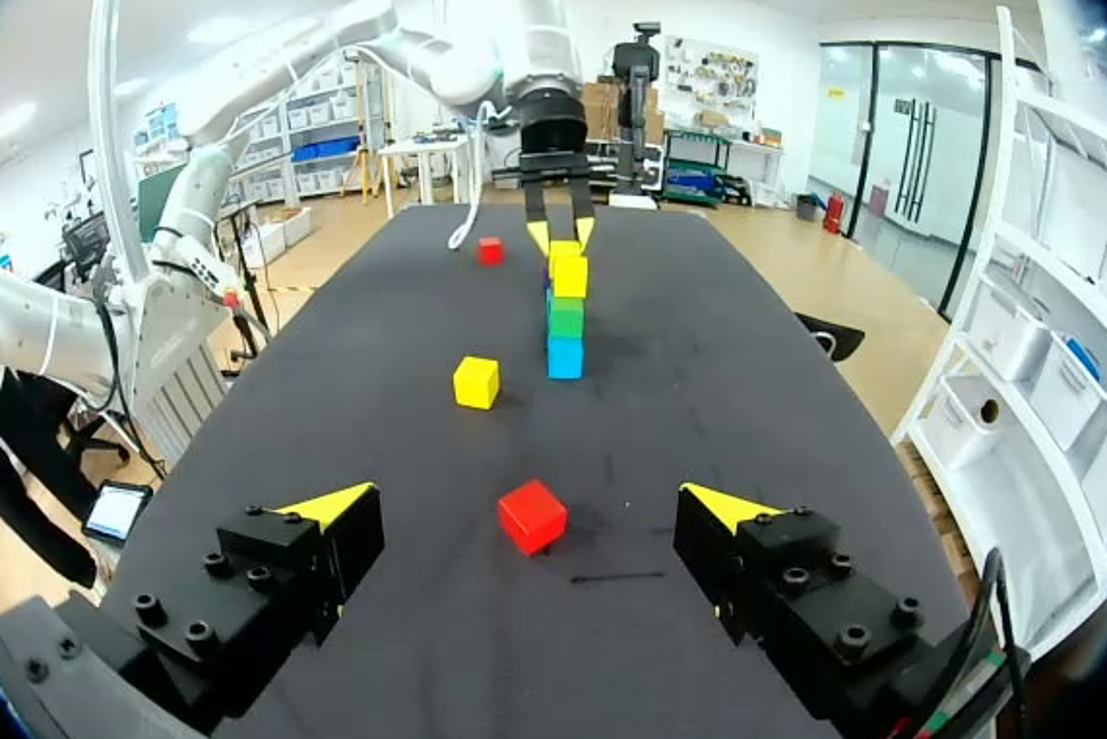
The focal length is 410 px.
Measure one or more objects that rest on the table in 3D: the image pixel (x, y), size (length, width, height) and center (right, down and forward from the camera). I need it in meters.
- red cube: [530, 513]; [0.032, 0.032, 0.031]; [-0.013, 0.096, 0.244] m

